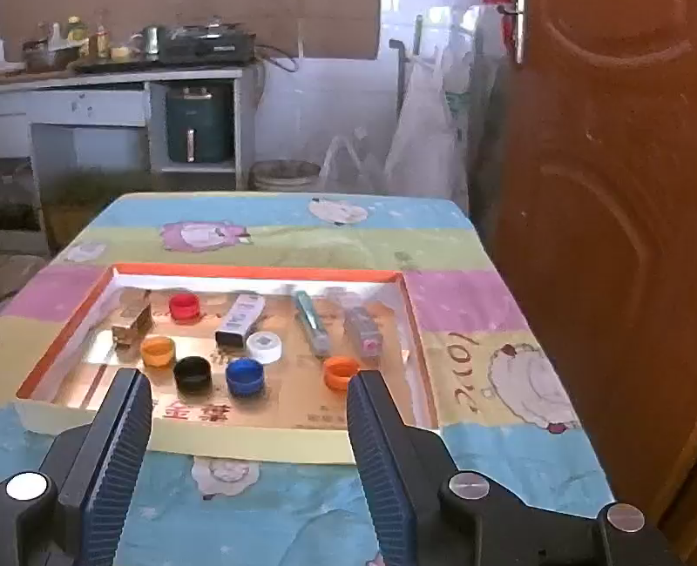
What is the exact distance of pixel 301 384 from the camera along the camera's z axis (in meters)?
0.423

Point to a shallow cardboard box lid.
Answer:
[64, 339]

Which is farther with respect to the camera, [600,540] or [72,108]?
[72,108]

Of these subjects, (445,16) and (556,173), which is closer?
(556,173)

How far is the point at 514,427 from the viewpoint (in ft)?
1.289

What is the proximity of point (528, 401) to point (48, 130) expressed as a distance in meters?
2.068

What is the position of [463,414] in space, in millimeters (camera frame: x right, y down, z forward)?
(92, 102, 406)

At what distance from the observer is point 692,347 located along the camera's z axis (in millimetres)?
572

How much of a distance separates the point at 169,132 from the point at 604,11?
159.8 centimetres

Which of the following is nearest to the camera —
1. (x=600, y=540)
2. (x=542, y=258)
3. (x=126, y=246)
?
(x=600, y=540)

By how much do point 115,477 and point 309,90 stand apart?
2.252 meters

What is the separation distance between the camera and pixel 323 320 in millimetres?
508

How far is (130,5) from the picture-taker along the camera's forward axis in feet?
6.510

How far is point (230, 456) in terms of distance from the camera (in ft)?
1.136

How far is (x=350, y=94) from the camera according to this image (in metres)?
2.188

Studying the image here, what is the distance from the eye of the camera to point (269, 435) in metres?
0.337

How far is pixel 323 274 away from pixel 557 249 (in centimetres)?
61.6

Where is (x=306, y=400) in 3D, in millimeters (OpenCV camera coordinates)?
(-31, 90, 406)
